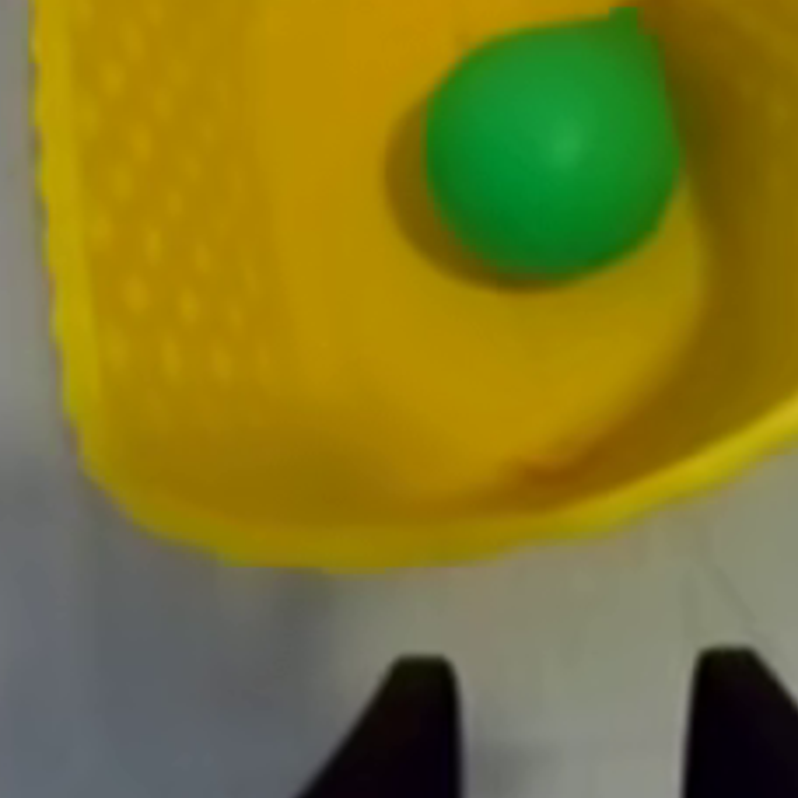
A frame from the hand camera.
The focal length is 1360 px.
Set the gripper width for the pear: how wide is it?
67 millimetres
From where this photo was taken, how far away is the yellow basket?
302 millimetres
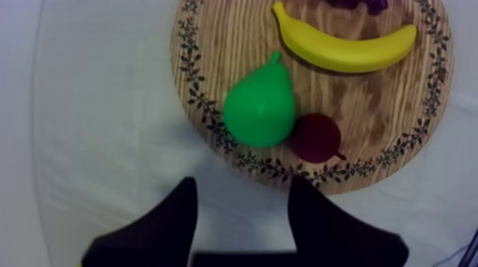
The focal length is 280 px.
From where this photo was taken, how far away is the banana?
241 millimetres
